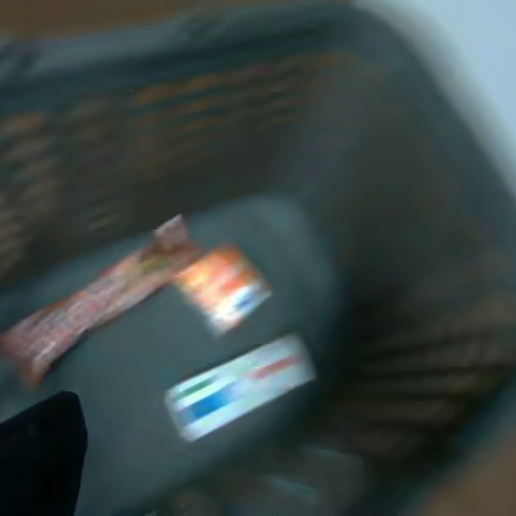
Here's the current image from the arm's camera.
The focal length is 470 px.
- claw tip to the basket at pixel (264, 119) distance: 0.330 meters
